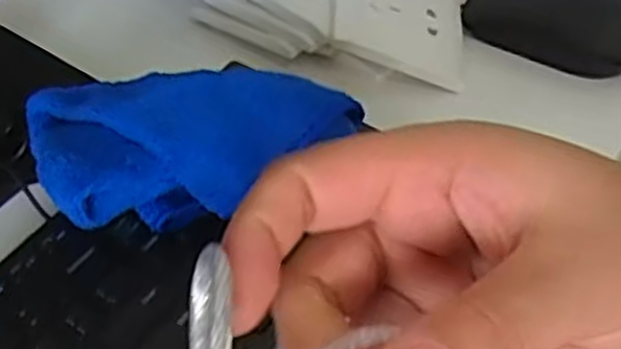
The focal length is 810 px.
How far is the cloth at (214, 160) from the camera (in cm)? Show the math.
Opposite edges: (35, 171), (363, 124)
True size ≈ 15.7 cm
Apparent size = sqrt((363 - 35)^2 + (171 - 124)^2) = 331 px
Depth = focal length * true size / apparent size = 810 * 15.7 / 331 = 38.4 cm
